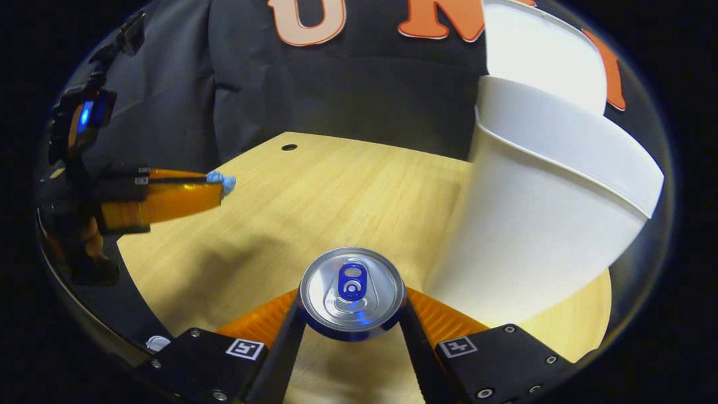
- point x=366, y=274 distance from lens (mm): 118
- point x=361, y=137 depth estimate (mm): 668
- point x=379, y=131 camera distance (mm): 623
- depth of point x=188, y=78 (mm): 415
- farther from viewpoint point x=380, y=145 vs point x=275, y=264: point x=380, y=145
